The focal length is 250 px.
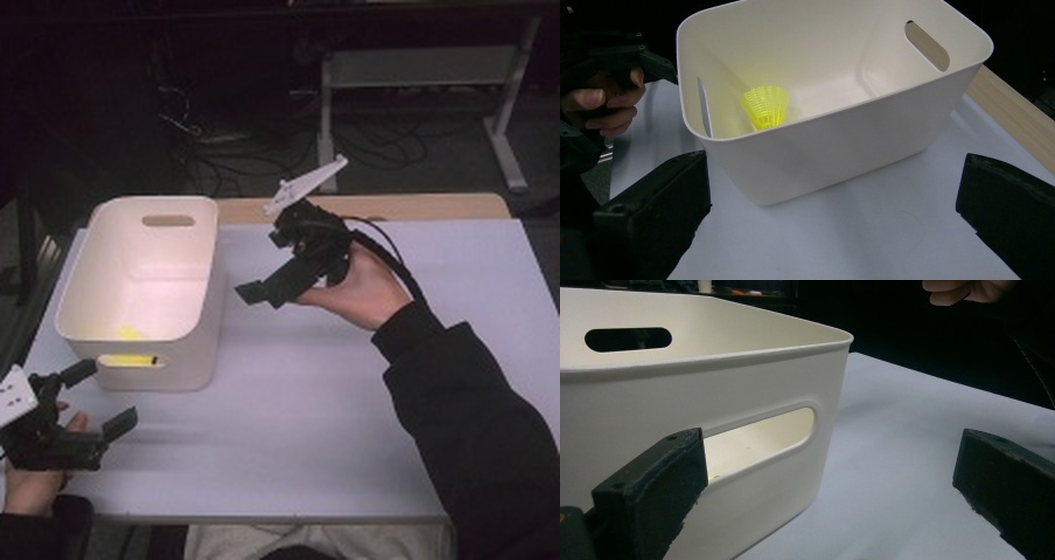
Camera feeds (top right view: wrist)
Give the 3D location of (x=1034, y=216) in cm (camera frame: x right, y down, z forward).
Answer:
(5.5, 1.9, 6.1)

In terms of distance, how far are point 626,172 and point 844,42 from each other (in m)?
0.342

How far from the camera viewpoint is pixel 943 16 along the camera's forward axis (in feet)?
0.832

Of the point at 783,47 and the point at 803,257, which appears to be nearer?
the point at 803,257

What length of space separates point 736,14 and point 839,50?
0.494 feet

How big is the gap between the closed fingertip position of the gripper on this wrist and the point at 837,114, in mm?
70

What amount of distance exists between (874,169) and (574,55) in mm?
327

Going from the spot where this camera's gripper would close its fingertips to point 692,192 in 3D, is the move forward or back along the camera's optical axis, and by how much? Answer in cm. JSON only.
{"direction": "back", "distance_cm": 3.8}

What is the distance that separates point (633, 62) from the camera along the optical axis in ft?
0.852

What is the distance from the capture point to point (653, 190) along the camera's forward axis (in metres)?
0.061

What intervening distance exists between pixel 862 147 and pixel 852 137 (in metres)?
0.030

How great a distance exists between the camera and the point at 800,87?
0.382 metres

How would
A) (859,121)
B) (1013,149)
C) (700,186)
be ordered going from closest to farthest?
1. (700,186)
2. (859,121)
3. (1013,149)

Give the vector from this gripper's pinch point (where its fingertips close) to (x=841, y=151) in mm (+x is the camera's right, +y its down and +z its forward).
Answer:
(23, 4, 117)

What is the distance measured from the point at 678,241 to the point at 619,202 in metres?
0.020

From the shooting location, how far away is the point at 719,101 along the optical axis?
0.992ft

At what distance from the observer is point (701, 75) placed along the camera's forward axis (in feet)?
0.900

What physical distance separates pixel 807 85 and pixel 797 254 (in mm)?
235

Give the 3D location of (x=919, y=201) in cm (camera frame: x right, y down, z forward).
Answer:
(12.6, 6.9, 28.5)

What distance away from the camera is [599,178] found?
45.48 inches

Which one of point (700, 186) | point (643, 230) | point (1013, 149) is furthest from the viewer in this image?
point (1013, 149)

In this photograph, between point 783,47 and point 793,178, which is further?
point 783,47

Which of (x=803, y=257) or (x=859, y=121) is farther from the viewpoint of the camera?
(x=803, y=257)

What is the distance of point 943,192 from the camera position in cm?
28.9

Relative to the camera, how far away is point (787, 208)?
0.951 ft

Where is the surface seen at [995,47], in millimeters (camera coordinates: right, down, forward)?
(884, -434, 1177)

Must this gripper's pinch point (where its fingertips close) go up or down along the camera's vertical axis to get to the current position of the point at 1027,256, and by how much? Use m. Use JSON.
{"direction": "down", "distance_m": 0.023}
